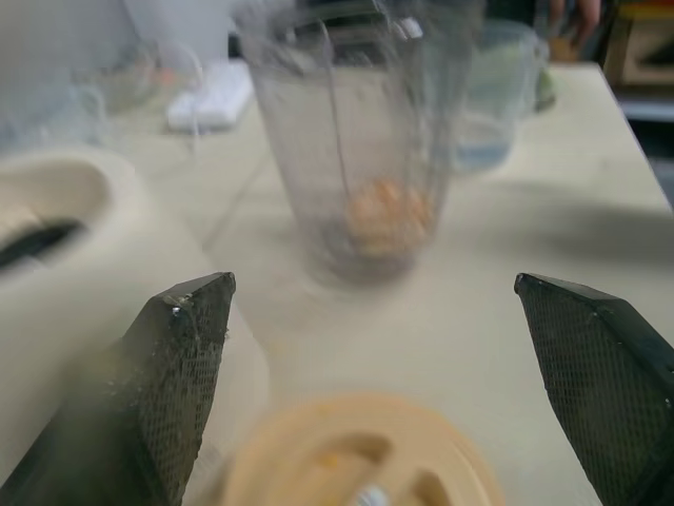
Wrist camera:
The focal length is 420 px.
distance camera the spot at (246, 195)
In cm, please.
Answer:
About 39.7cm
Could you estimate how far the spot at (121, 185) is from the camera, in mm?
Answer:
About 155mm
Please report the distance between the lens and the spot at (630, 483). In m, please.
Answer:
About 0.062m
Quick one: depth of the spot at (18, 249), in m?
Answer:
About 0.163m
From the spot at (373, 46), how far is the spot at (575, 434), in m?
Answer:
About 0.161m
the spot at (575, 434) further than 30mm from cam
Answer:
Yes
